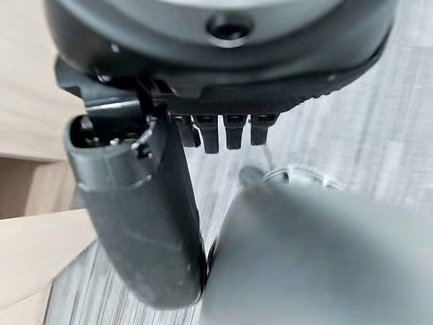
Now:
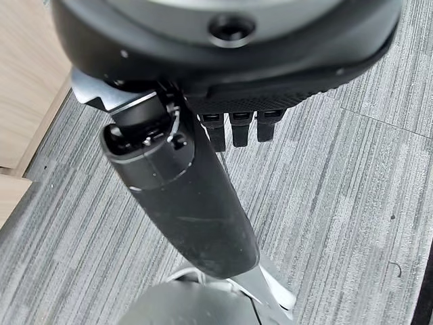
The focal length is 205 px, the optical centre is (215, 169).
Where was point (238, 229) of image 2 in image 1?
on the gripper
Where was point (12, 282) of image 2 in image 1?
[86, 260]
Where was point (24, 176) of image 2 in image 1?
hidden
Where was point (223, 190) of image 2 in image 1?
on the gripper
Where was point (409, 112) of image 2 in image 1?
out of view
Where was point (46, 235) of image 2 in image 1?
hidden
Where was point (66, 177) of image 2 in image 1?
hidden
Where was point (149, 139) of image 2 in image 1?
moved
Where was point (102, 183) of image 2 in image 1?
hidden
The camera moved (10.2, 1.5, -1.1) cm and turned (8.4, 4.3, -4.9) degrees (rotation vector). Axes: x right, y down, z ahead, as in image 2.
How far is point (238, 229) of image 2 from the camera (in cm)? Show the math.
Same point in image 1: it moves with the camera, so can't triangulate
Depth by eye: about 11.3 cm
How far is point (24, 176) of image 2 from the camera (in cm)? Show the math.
Same point in image 1: hidden, so can't triangulate
Depth by eye: about 62.3 cm
